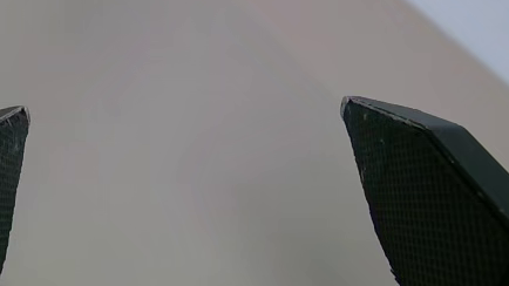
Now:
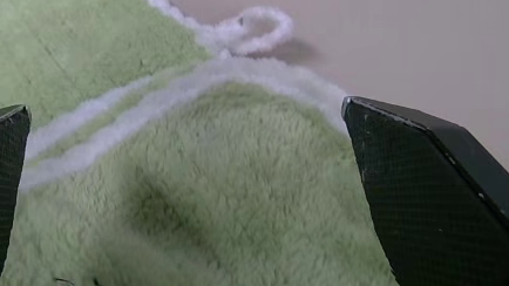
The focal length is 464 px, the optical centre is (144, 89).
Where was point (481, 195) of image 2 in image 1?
on the gripper
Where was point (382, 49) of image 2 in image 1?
[25, 266]
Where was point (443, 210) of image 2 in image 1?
on the gripper
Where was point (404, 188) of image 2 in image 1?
on the gripper
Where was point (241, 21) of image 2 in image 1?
out of view
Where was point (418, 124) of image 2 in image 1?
on the gripper
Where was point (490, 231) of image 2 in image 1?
on the gripper
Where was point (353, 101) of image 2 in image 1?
on the gripper
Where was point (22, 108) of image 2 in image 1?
on the gripper
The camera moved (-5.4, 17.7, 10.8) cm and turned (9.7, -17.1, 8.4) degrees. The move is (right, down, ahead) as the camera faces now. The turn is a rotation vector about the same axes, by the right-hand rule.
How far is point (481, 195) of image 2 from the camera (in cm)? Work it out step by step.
Same point in image 1: it moves with the camera, so can't triangulate
Depth by eye ~ 6.3 cm
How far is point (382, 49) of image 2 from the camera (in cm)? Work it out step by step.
Same point in image 1: (25, 266)
Lens distortion: small
Without the rotation = (25, 266) rotated by (-9.7, 17.1, -8.4) degrees = (196, 364)
Shift in y = 364 - 49 = 315 px
Pixels from centre = 364 - 89 = 275 px
Depth = (focal length * move down - pixels from centre * move ahead) / shift = (464 * 17.7 - 275 * 10.8) / 315 = (8212.8 - 2970) / 315 = 5242.8 / 315 = 16.6 cm
